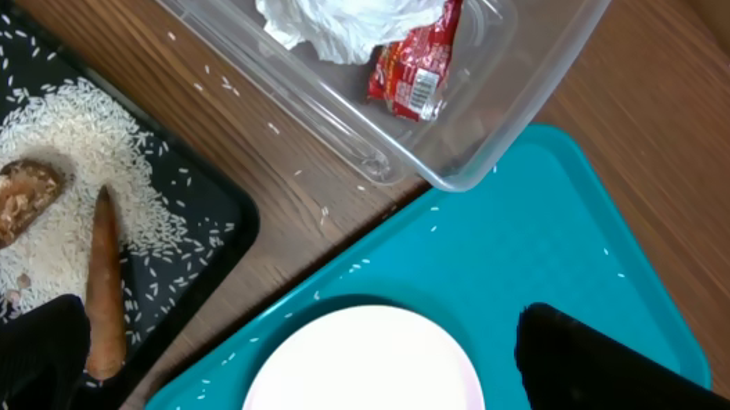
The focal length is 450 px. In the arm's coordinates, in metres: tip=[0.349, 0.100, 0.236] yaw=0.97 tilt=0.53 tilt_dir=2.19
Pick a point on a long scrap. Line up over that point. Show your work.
Long scrap: at (105, 279)
Where the gripper would land: (237, 219)
Error right in the image ≈ -0.086 m
Error up in the image ≈ -0.037 m
Image right, in the arm's axes = (cos(yaw), sin(yaw)) = (cos(0.97), sin(0.97)) = (0.565, 0.825)
Image up, in the arm's axes = (-sin(yaw), cos(yaw)) = (-0.825, 0.565)
Move = error right × image right + error up × image up = -0.086 × (0.565, 0.825) + (-0.037) × (-0.825, 0.565) = (-0.018, -0.092) m
Target = tip + move = (0.349, 0.100) + (-0.018, -0.092) = (0.331, 0.008) m
Length of the move = √((-0.018)² + (-0.092)²) = 0.094 m
Lined up before the move (within 0.02 m)? 0.094 ≥ 0.02, so no
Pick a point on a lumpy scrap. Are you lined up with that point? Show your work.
Lumpy scrap: at (10, 200)
Where the gripper would land: (237, 219)
Error right in the image ≈ -0.143 m
Error up in the image ≈ 0.015 m
Image right, in the arm's axes = (cos(yaw), sin(yaw)) = (cos(0.97), sin(0.97)) = (0.565, 0.825)
Image up, in the arm's axes = (-sin(yaw), cos(yaw)) = (-0.825, 0.565)
Move = error right × image right + error up × image up = -0.143 × (0.565, 0.825) + 0.015 × (-0.825, 0.565) = (-0.093, -0.109) m
Target = tip + move = (0.349, 0.100) + (-0.093, -0.109) = (0.256, -0.009) m
Length of the move = √((-0.093)² + (-0.109)²) = 0.143 m
Lined up (within 0.02 m)? 0.143 ≥ 0.02, so no
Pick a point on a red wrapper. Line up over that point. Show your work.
Red wrapper: at (421, 43)
Where the gripper would land: (237, 219)
Error right in the image ≈ 0.130 m
Error up in the image ≈ 0.131 m
Image right, in the arm's axes = (cos(yaw), sin(yaw)) = (cos(0.97), sin(0.97)) = (0.565, 0.825)
Image up, in the arm's axes = (-sin(yaw), cos(yaw)) = (-0.825, 0.565)
Move = error right × image right + error up × image up = 0.130 × (0.565, 0.825) + 0.131 × (-0.825, 0.565) = (-0.035, 0.181) m
Target = tip + move = (0.349, 0.100) + (-0.035, 0.181) = (0.314, 0.281) m
Length of the move = √((-0.035)² + 0.181²) = 0.184 m
Lined up before the move (within 0.02 m)? 0.184 ≥ 0.02, so no
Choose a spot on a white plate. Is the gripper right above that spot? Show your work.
White plate: at (366, 362)
Where the gripper would land: (237, 219)
Error right in the image ≈ 0.097 m
Error up in the image ≈ -0.108 m
Image right, in the arm's axes = (cos(yaw), sin(yaw)) = (cos(0.97), sin(0.97)) = (0.565, 0.825)
Image up, in the arm's axes = (-sin(yaw), cos(yaw)) = (-0.825, 0.565)
Move = error right × image right + error up × image up = 0.097 × (0.565, 0.825) + (-0.108) × (-0.825, 0.565) = (0.144, 0.019) m
Target = tip + move = (0.349, 0.100) + (0.144, 0.019) = (0.493, 0.119) m
Length of the move = √(0.144² + 0.019²) = 0.145 m
Lined up (within 0.02 m)? 0.145 ≥ 0.02, so no
